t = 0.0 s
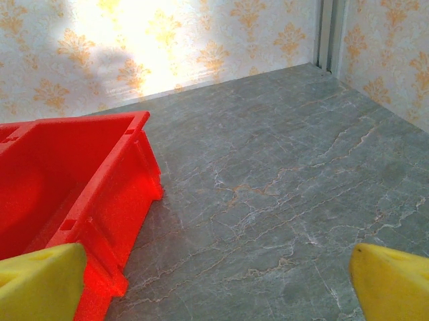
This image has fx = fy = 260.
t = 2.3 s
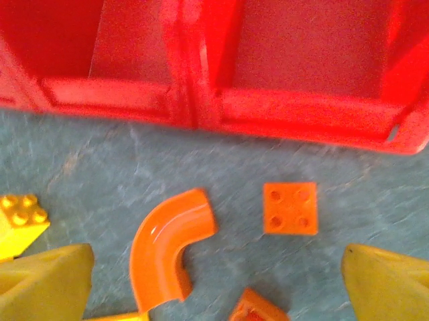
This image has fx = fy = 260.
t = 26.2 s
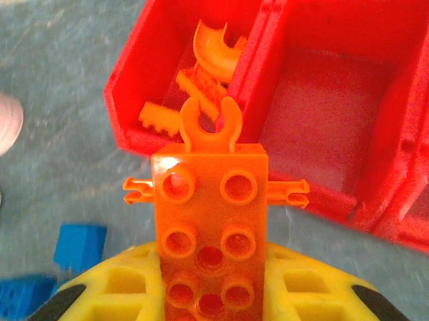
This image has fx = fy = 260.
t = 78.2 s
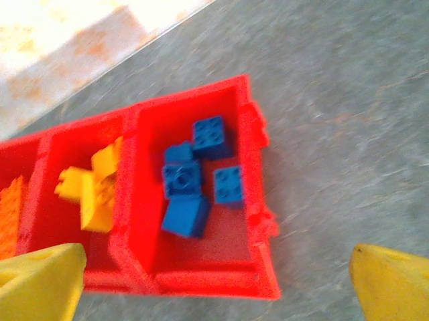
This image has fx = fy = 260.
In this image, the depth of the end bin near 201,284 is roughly 21.9 cm.
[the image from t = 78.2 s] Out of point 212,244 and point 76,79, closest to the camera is point 212,244.
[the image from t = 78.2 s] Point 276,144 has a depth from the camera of 27.7 cm.
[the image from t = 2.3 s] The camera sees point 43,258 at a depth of 7.8 cm.
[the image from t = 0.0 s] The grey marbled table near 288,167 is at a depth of 26.1 cm.
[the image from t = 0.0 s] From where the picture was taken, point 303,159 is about 26.8 cm away.
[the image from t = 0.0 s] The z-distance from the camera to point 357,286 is 8.9 cm.
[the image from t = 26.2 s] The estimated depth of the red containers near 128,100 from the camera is 25.3 cm.
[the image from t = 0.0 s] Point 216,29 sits 43.9 cm from the camera.
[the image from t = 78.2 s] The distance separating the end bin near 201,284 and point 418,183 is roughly 20.1 cm.
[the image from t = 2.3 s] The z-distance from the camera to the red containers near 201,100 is 14.2 cm.
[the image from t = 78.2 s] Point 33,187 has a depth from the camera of 28.1 cm.
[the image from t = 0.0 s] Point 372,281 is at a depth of 8.1 cm.
